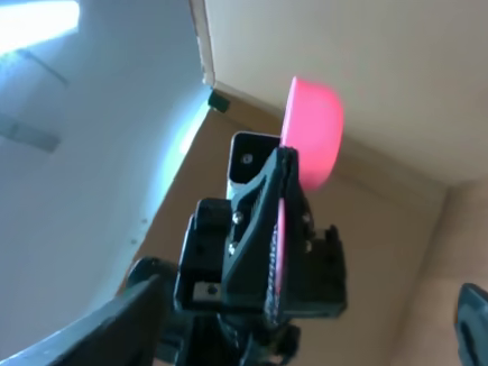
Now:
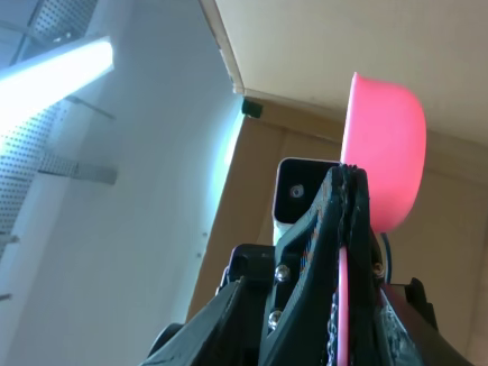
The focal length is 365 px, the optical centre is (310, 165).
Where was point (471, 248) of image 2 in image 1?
[407, 275]
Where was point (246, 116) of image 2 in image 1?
[211, 108]
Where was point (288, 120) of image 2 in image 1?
[253, 121]
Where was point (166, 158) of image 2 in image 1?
[117, 136]
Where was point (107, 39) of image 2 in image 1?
out of view
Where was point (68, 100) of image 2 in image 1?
[19, 54]
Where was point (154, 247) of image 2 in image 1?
[86, 226]
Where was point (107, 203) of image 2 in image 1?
[42, 171]
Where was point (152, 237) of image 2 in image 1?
[85, 215]
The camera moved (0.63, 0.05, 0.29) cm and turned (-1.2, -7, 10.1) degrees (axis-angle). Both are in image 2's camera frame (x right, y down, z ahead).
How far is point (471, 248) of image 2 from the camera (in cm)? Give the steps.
In image 1: (407, 275)
Lens distortion: small
With the camera's turn undone = (407, 275) rotated by (1.2, 7, -10.1) degrees = (474, 248)
Disparity in x = 474 - 471 = 3 px, too small to triangulate
Depth ≈ 97.5 cm
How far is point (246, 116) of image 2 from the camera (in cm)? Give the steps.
In image 1: (211, 108)
Lens distortion: small
With the camera's turn undone = (211, 108) rotated by (1.2, 7, -10.1) degrees = (248, 116)
Disparity in x = 248 - 246 = 2 px, too small to triangulate
Depth ≈ 107.4 cm
